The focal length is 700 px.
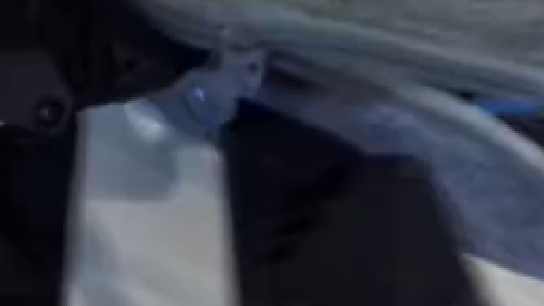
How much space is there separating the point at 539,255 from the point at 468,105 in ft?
0.20

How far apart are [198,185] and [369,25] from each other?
9.7 centimetres

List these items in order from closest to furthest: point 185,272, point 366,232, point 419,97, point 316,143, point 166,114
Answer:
point 366,232 → point 316,143 → point 419,97 → point 166,114 → point 185,272

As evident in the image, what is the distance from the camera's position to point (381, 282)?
0.414 ft

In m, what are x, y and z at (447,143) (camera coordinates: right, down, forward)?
(0.044, -0.003, 0.188)

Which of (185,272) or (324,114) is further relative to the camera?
(185,272)

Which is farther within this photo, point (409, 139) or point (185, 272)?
point (185, 272)

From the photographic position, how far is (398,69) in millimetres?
203

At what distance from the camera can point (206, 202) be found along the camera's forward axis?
0.888 ft

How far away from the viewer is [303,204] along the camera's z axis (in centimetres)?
14.8

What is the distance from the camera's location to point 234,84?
0.676 feet

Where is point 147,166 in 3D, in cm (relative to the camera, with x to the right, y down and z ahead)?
(-4.8, 0.5, 26.6)

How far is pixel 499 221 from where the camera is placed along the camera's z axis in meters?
0.22

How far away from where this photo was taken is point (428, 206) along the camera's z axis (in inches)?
5.74

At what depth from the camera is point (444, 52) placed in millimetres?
188

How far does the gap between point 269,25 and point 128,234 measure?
117 millimetres

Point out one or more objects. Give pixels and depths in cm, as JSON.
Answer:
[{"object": "bag", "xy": [520, 38], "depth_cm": 19.7}]

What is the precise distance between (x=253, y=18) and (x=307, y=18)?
0.059 ft
